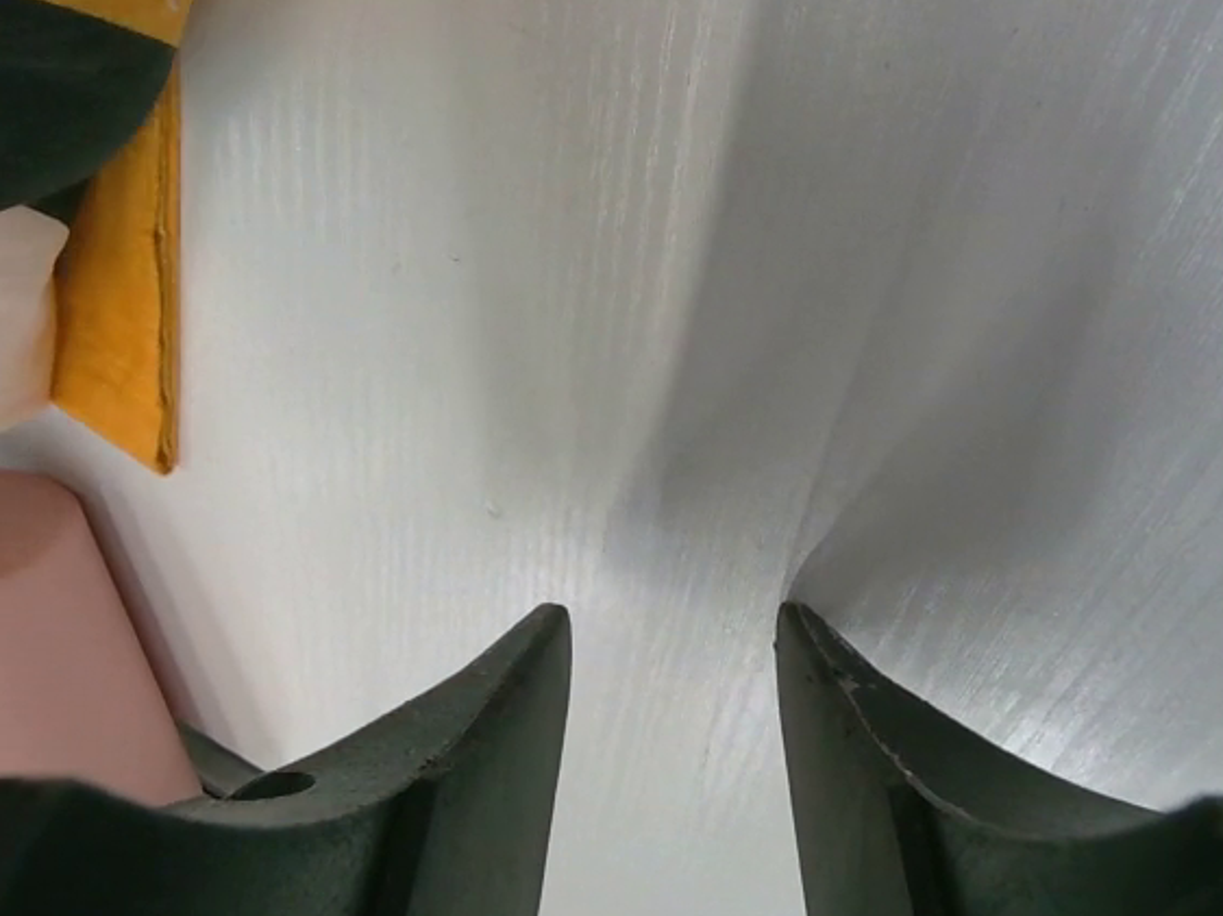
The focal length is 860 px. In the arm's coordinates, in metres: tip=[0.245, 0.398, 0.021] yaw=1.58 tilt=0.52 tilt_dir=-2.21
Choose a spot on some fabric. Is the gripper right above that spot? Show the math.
Fabric: pixel (77, 88)
Where the gripper would land: (688, 593)
Error right in the image ≈ -0.086 m
Error up in the image ≈ 0.080 m
Image right, in the arm's axes = (cos(yaw), sin(yaw)) = (cos(1.58), sin(1.58)) = (-0.009, 1.000)
Image up, in the arm's axes = (-sin(yaw), cos(yaw)) = (-1.000, -0.009)
Move = error right × image right + error up × image up = -0.086 × (-0.009, 1.000) + 0.080 × (-1.000, -0.009) = (-0.079, -0.087) m
Goal = tip + move = (0.245, 0.398) + (-0.079, -0.087) = (0.166, 0.311) m
Length of the move = √((-0.079)² + (-0.087)²) = 0.118 m
Lined up (within 0.02 m)? 0.118 ≥ 0.02, so no
